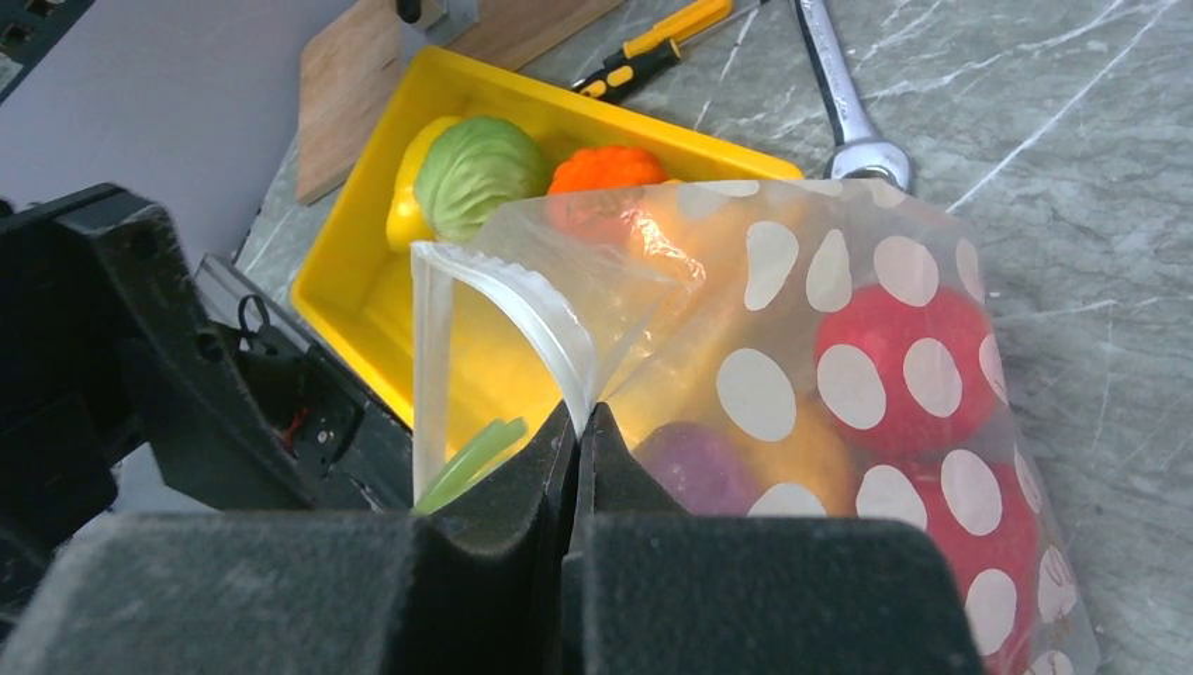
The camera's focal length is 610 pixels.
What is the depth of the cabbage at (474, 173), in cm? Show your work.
Physical size ≈ 9.2 cm
Endpoints: (419, 207), (531, 139)
Size in the image = √((531 - 419)² + (207 - 139)²) = 131 px
Depth = focal length · physical size / size in the image = 610 · 9.2 / 131 = 42.8 cm
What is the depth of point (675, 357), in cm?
17.2
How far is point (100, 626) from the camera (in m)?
0.03
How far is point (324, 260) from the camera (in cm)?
52.1
